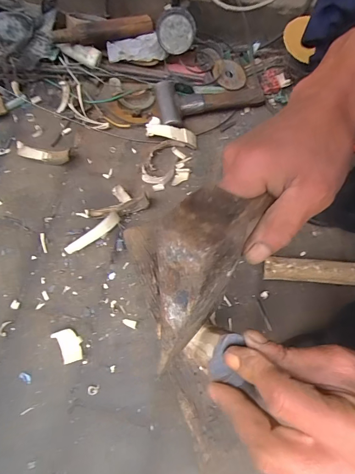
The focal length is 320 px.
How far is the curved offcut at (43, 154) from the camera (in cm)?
56.3
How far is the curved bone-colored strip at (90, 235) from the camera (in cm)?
52.7
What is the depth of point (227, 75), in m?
0.610
